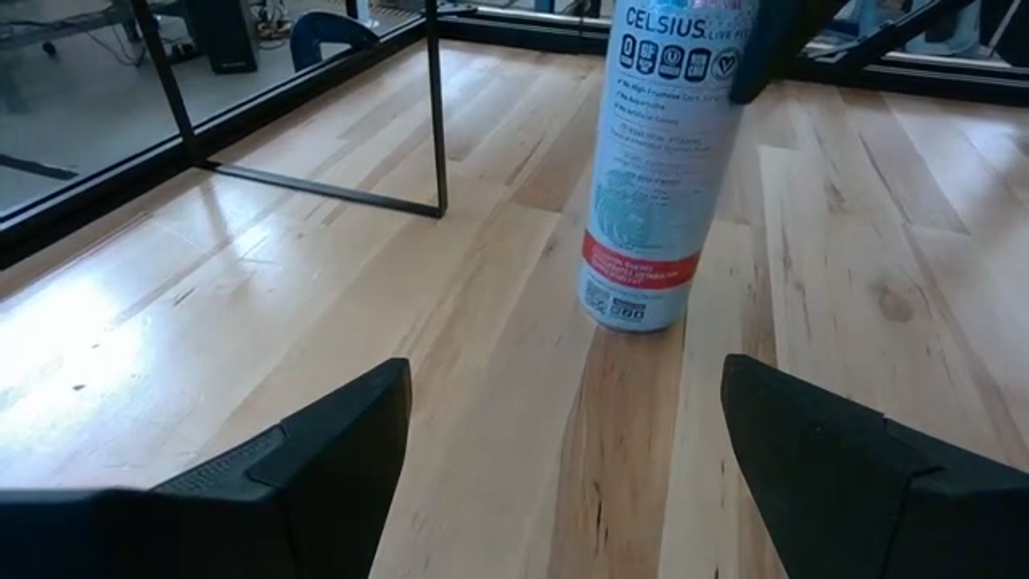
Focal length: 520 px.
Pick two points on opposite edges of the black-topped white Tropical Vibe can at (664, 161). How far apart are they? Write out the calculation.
Physical size ≈ 5.2 cm
Endpoints: (597, 151), (724, 170)
Size in pixels = √((724 − 597)² + (170 − 151)²) = 128 px
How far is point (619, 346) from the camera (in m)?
0.26
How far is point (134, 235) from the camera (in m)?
0.32
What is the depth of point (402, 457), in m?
0.10
